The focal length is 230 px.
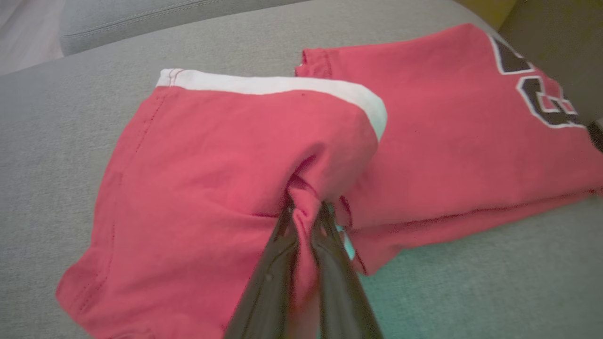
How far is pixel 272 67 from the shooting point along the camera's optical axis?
0.775ft

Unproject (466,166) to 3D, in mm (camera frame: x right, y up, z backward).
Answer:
(116, 15, -162)

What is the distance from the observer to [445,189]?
154 millimetres

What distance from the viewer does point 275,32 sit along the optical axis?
0.888ft

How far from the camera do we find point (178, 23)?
15.13 inches

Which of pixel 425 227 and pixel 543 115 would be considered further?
pixel 543 115

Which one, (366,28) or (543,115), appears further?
(366,28)

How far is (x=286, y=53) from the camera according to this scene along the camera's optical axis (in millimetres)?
247

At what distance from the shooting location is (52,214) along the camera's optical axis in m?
0.17

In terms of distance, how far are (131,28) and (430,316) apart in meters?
0.56

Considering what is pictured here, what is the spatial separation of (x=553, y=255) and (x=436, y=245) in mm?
84

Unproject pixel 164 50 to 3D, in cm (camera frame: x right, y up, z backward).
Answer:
(-15.9, 16.0, -26.3)

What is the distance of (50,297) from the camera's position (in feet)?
0.48

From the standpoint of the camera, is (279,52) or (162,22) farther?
(162,22)

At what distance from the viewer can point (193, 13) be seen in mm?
382

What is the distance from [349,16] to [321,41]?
0.07 m

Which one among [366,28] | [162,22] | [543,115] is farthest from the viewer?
[162,22]

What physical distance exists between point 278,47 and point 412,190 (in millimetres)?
213

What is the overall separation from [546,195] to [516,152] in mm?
37

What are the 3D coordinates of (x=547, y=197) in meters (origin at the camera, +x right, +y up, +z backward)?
(0.177, -0.006, -0.160)

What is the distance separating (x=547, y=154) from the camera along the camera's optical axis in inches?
6.41

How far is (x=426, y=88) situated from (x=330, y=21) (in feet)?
0.54

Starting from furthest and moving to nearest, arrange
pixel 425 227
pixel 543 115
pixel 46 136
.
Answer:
1. pixel 46 136
2. pixel 543 115
3. pixel 425 227
